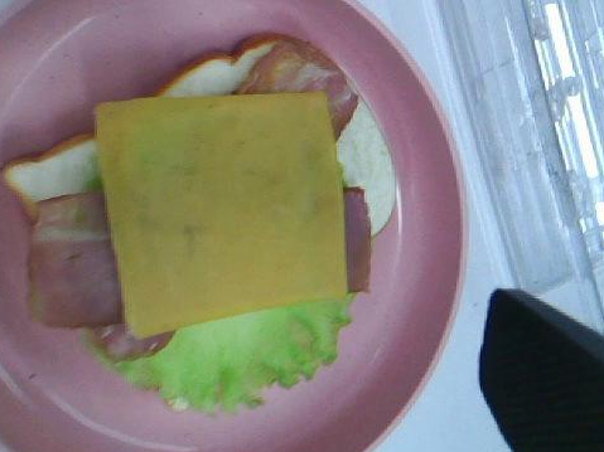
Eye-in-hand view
Query: With the gripper camera fixed, should the plate at [110, 28] be shifted right or left to centre it horizontally?
Result: Right.
Query: Along the horizontal axis of the image, is the bacon at [294, 66] left or right of the plate at [110, 28]?
Result: Right.
